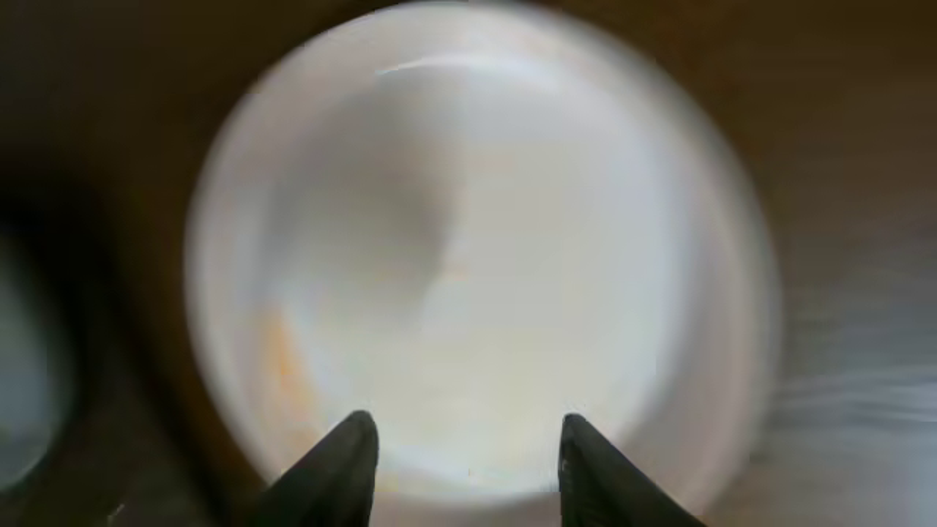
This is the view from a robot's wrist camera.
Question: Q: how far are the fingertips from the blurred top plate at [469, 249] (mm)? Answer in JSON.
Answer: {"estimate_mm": 80}

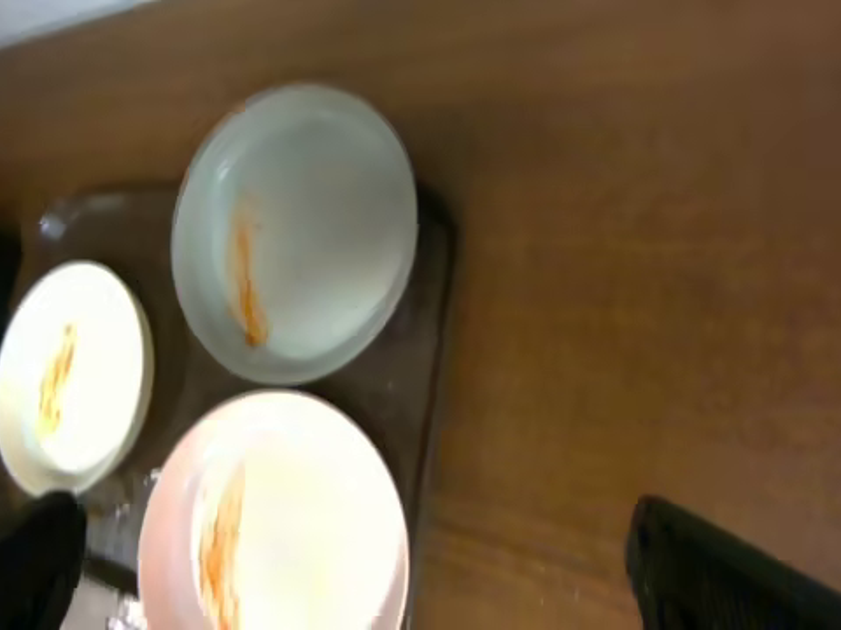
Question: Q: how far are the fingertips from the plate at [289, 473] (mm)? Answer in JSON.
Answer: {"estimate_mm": 272}

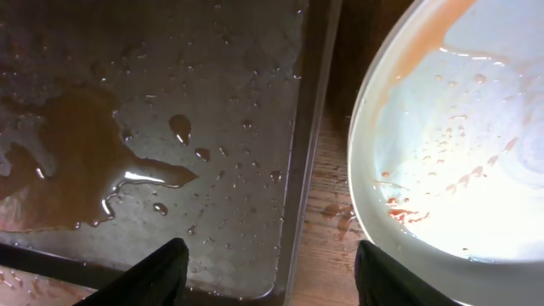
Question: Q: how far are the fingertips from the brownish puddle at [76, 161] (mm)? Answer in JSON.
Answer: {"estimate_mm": 181}

